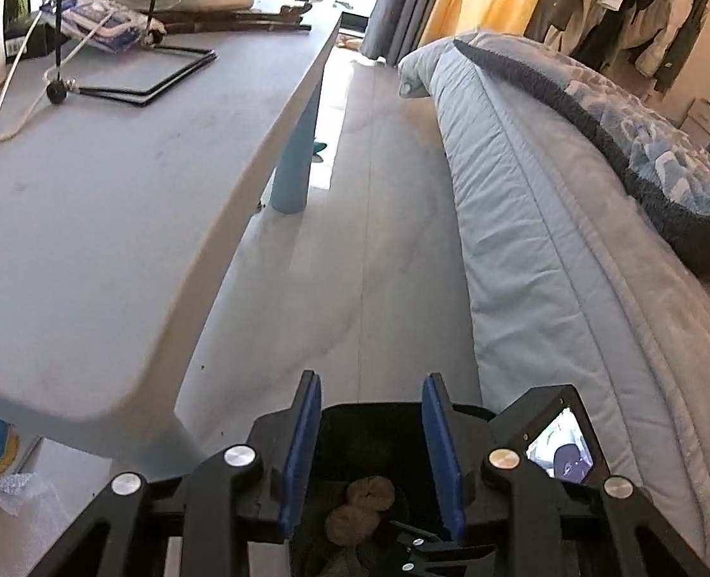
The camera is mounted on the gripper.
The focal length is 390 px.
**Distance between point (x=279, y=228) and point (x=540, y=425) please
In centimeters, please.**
That's roughly 73.1 cm.

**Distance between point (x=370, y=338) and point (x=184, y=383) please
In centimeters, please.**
That's roughly 33.5 cm.

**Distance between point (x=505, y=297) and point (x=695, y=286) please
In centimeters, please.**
That's roughly 24.0 cm.

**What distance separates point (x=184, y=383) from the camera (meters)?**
Around 0.572 m.

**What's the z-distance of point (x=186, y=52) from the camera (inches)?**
12.2 in, roughly.

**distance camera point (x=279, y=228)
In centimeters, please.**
82.8 cm.

